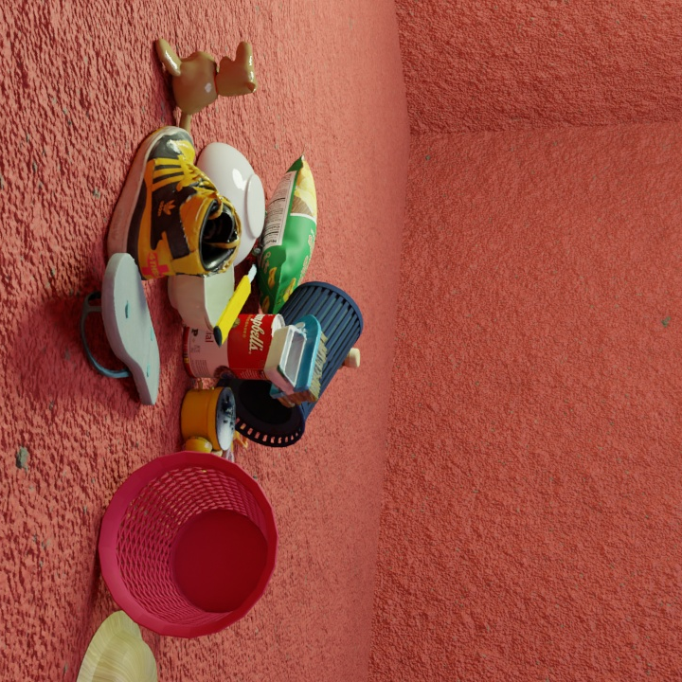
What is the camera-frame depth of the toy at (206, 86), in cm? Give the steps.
Edges: (158, 59), (253, 59)
Actual size across the view ~ 11.5 cm
Apparent size = 253 - 158 = 95 px
Focal length ~ 870 px
Depth = focal length * actual size / apparent size = 870 * 11.5 / 95 = 105.3 cm
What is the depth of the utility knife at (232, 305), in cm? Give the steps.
Edges: (255, 265), (215, 342)
Actual size across the view ~ 10.9 cm
Apparent size = sqrt((255 - 215)**2 + (342 - 265)**2) = 87 px
Depth = focal length * actual size / apparent size = 870 * 10.9 / 87 = 109.0 cm
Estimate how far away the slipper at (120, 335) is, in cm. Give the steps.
Edges: (111, 255), (148, 405)
Actual size across the view ~ 15.7 cm
Apparent size = sqrt((148 - 111)**2 + (405 - 255)**2) = 154 px
Depth = focal length * actual size / apparent size = 870 * 15.7 / 154 = 88.7 cm
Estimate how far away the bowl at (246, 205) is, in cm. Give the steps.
Edges: (210, 143), (249, 254)
Actual size across the view ~ 16.3 cm
Apparent size = sqrt((249 - 210)**2 + (254 - 143)**2) = 118 px
Depth = focal length * actual size / apparent size = 870 * 16.3 / 118 = 120.2 cm
